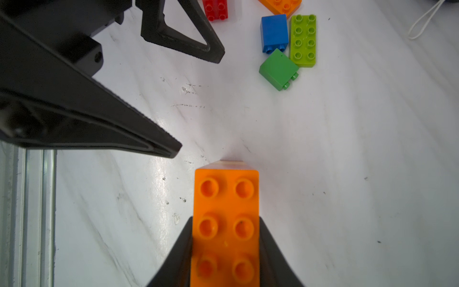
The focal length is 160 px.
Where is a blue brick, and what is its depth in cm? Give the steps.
Location: (273, 27)
Endpoints: (261, 35), (288, 32)
Span in pixels = √((288 - 261)² + (35 - 32)²) = 27 px
Real span ≈ 3.4 cm
Depth = focal length × real span / span in pixels = 160 × 3.4 / 27 = 20.1 cm
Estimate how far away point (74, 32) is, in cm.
8.8
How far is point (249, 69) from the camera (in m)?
0.222
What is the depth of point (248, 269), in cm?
6.6
